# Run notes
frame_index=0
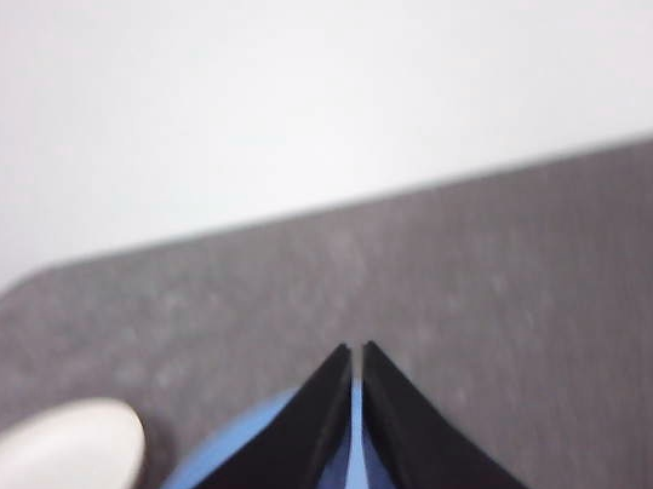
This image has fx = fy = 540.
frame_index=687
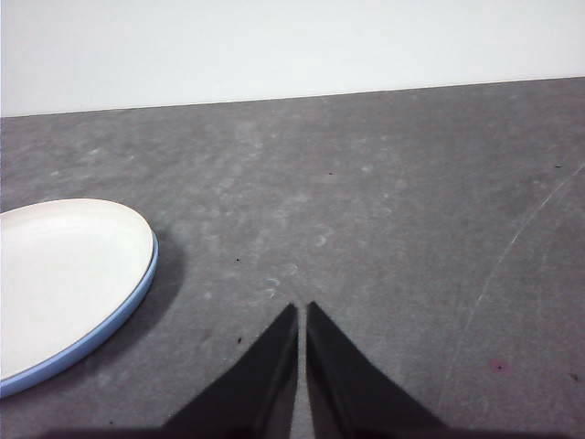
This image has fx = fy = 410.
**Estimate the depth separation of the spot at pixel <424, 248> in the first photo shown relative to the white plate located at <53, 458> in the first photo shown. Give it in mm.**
127 millimetres

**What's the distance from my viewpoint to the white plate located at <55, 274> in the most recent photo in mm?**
354 millimetres

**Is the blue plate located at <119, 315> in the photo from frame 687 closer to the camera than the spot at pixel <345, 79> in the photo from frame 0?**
yes

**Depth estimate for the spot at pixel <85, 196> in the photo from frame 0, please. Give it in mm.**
897 millimetres

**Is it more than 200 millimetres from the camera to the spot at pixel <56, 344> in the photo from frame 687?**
yes

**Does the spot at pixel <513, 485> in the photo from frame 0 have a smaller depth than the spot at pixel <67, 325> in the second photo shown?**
yes

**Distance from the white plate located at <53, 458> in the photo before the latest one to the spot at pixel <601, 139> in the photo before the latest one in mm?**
683 millimetres

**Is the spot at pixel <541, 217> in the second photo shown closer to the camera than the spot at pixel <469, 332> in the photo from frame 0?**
yes

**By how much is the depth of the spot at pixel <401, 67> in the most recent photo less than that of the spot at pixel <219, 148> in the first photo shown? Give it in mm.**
137 millimetres

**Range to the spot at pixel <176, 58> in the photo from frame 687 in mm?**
716 millimetres

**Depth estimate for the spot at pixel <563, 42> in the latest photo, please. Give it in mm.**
609 millimetres

